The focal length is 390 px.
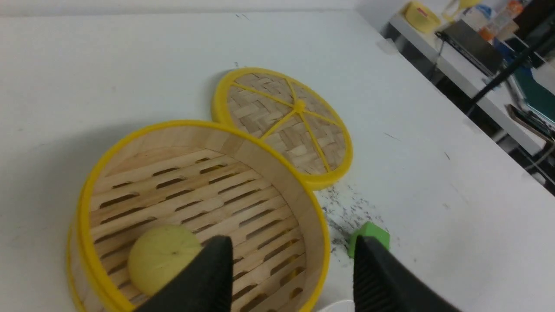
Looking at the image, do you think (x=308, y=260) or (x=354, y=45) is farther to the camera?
(x=354, y=45)

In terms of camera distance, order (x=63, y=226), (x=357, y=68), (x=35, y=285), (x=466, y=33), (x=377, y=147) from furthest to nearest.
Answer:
1. (x=466, y=33)
2. (x=357, y=68)
3. (x=377, y=147)
4. (x=63, y=226)
5. (x=35, y=285)

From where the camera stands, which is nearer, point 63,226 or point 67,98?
point 63,226

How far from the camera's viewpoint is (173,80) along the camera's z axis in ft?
1.752

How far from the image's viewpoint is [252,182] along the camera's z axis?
42.7cm

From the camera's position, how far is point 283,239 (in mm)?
394

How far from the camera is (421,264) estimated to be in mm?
517

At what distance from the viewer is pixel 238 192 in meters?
0.413

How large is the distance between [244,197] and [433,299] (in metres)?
0.338

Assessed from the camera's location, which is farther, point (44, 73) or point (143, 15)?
point (143, 15)

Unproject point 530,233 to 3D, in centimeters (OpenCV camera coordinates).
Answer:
(45.7, 14.0, 70.8)

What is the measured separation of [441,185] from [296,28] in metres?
0.425

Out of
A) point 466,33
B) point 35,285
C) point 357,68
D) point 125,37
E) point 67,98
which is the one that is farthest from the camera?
point 466,33

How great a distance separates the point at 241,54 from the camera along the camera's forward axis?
0.658 m

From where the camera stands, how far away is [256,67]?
608mm

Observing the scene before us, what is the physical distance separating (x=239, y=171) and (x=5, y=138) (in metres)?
0.224

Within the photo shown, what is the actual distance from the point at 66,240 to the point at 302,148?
293 millimetres

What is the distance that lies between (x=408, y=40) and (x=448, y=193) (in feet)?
2.046

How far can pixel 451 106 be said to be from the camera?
930mm

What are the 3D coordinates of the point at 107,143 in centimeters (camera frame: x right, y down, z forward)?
(-18.0, -1.3, 41.9)

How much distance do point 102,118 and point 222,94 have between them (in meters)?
0.152

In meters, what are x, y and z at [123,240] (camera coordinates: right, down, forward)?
(-0.127, 0.070, 0.325)

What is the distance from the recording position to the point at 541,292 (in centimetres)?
60.1
